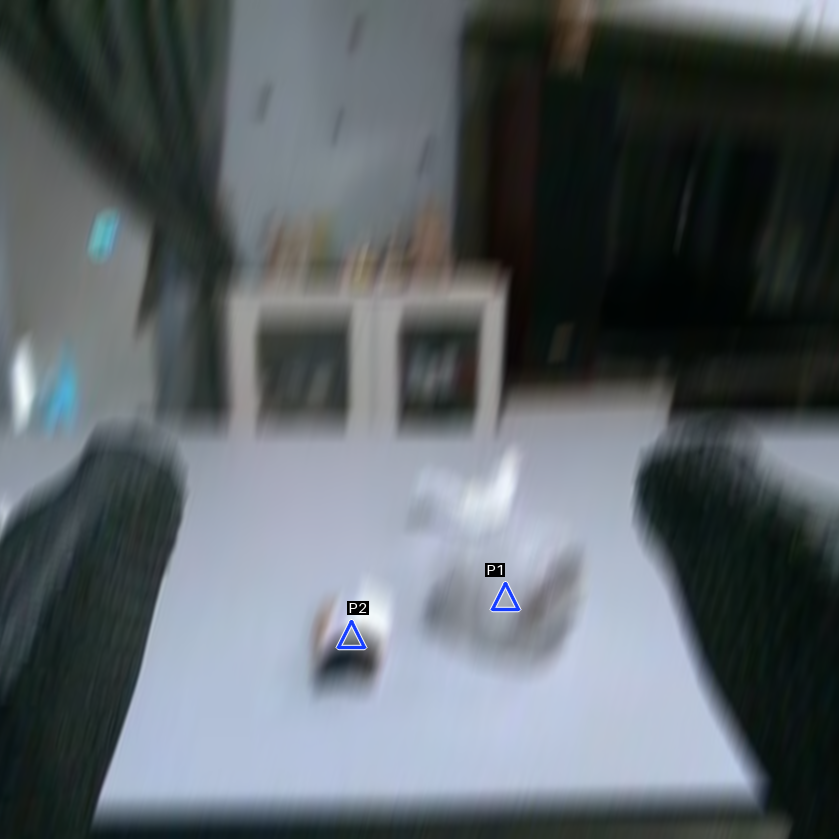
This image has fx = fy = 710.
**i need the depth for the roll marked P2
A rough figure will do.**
375 mm

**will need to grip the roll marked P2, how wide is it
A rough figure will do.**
43 mm

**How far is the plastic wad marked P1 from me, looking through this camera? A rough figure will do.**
393 mm

